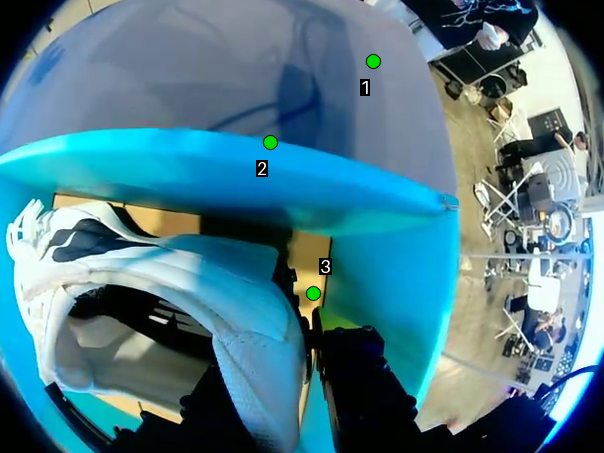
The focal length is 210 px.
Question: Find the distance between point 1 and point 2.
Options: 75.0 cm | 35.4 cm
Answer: 35.4 cm

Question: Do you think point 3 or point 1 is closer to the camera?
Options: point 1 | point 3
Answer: point 3

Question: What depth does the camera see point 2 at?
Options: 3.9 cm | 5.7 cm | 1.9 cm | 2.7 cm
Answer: 5.7 cm

